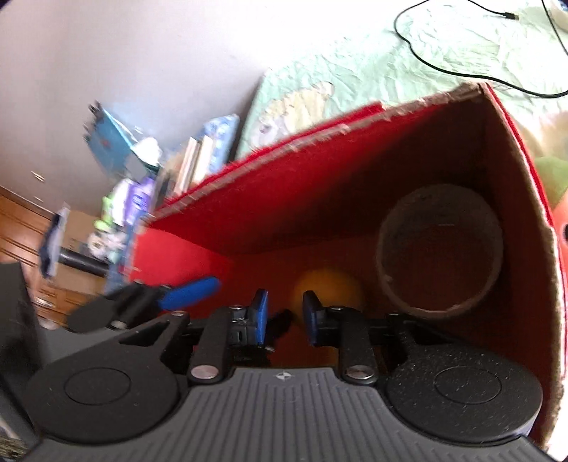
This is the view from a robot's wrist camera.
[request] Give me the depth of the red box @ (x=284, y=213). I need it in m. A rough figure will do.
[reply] 0.20 m
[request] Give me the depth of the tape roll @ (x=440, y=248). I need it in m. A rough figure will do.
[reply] 0.18 m
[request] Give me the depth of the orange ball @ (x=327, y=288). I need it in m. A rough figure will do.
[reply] 0.17 m
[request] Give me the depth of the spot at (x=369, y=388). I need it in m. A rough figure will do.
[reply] 0.05 m
